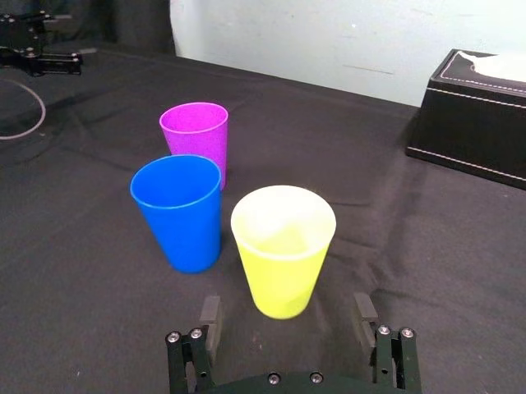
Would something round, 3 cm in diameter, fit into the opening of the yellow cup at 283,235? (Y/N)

Y

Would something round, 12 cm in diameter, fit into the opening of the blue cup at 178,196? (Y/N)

N

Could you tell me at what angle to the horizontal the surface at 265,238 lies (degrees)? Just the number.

80

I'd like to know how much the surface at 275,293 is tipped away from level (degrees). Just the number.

82

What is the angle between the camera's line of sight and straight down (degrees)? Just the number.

50

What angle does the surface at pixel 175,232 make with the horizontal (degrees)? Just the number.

82

